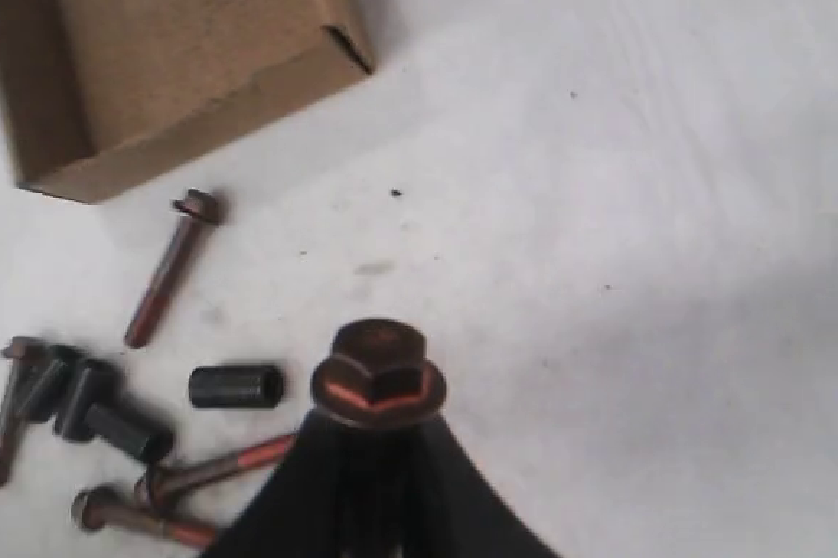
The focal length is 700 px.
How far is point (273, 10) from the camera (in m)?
0.35
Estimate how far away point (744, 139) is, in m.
0.25
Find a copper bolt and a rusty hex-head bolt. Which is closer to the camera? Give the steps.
Copper bolt: at (160, 488), depth ≈ 32.1 cm
Rusty hex-head bolt: at (378, 382), depth ≈ 9.8 cm
Depths: 9.8 < 32.1
Answer: rusty hex-head bolt
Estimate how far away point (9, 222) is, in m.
0.41
